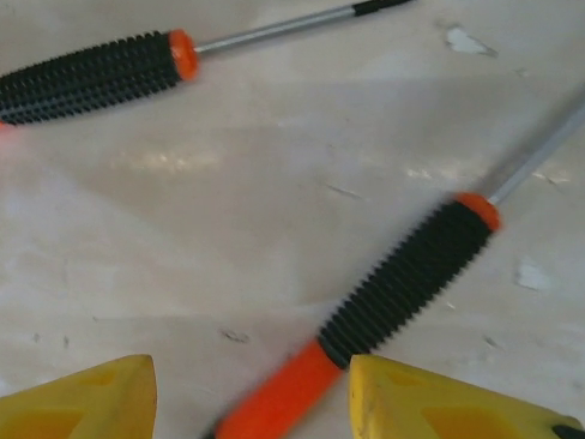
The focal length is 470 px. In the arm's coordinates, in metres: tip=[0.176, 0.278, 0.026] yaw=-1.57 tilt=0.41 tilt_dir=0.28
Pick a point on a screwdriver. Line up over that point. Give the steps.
Screwdriver: pixel (415, 272)
Spot straight below the gripper: (261, 345)
Gap right in the image ≈ 0.032 m
Gap up in the image ≈ 0.020 m
Image right, in the arm's axes = (cos(yaw), sin(yaw)) = (cos(-1.57), sin(-1.57)) = (0.001, -1.000)
Image up, in the arm's axes = (-sin(yaw), cos(yaw)) = (1.000, 0.001)
Move = gap right · image right + gap up · image up = 0.032 · (0.001, -1.000) + 0.020 · (1.000, 0.001) = (0.020, -0.032) m
Target = tip + move = (0.176, 0.278) + (0.020, -0.032) = (0.196, 0.246) m
Distance to move = √(0.020² + (-0.032)²) = 0.038 m
Already lined up (within 0.02 m)? 0.038 ≥ 0.02, so no
